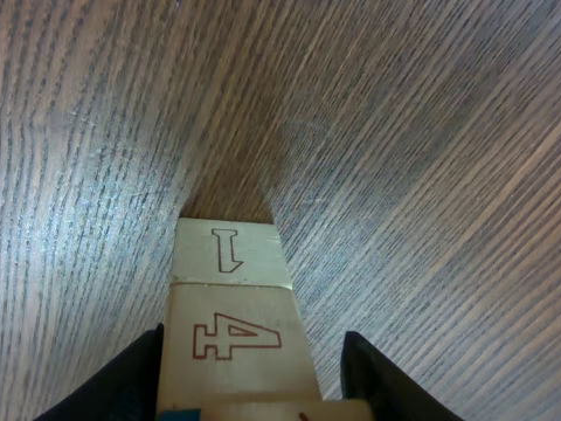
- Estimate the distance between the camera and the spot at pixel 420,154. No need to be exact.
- Looks like 112 mm.
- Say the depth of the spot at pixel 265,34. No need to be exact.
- About 88 mm.
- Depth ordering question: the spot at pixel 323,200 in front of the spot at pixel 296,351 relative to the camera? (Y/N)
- N
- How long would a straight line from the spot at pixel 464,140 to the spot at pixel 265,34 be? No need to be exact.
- approx 64 mm
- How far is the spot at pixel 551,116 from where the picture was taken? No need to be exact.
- It's 112 mm away.
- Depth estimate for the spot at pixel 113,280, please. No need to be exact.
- Close to 121 mm.
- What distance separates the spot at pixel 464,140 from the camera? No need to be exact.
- About 112 mm.
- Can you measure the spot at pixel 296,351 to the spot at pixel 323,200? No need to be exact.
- Roughly 51 mm in a straight line.
